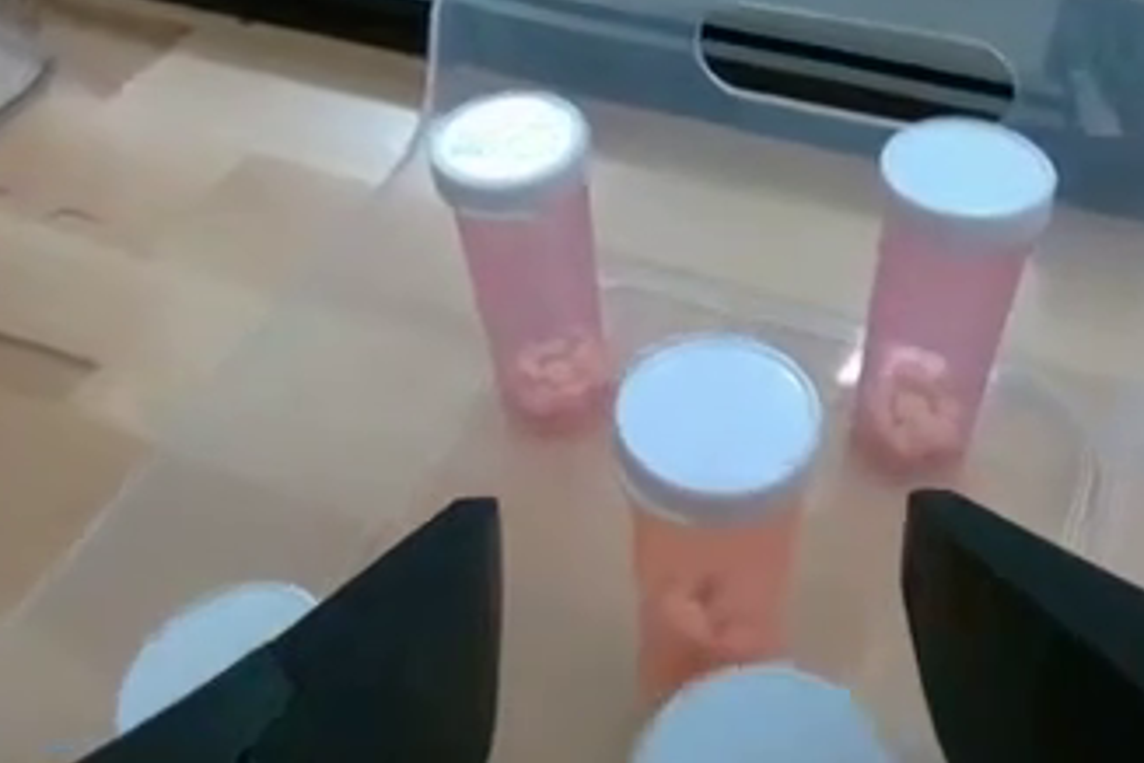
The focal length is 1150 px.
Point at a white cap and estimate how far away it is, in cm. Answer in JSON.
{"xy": [715, 414], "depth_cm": 14.8}
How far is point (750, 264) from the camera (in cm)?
26.1
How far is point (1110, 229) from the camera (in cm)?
22.6
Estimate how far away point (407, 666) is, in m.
0.073
